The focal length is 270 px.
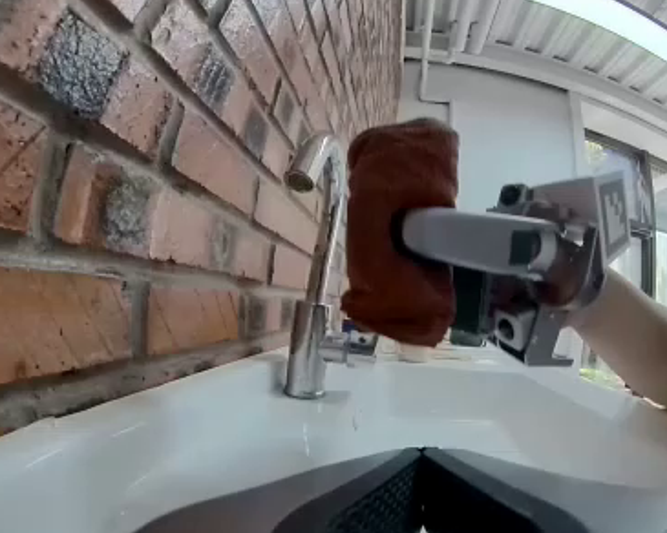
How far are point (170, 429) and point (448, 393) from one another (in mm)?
484

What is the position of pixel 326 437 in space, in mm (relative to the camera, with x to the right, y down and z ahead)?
(-12, 132, 194)

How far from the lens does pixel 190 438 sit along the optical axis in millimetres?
149

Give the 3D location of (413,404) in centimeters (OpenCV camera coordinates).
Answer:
(14.7, 26.6, 47.2)

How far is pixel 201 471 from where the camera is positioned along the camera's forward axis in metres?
0.127

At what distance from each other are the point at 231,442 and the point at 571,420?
0.430 m

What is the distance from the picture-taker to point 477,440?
0.362m

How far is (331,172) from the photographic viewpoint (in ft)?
0.872

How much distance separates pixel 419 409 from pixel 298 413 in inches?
13.54

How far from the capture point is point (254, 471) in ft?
0.462

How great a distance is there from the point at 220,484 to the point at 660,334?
354 mm

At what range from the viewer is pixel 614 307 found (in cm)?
14.9

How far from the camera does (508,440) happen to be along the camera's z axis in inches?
13.75

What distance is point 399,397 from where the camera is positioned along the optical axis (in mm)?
475

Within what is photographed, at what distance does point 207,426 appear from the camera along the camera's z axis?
0.166m

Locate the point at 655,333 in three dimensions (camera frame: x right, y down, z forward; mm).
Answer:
(273, 44, 131)
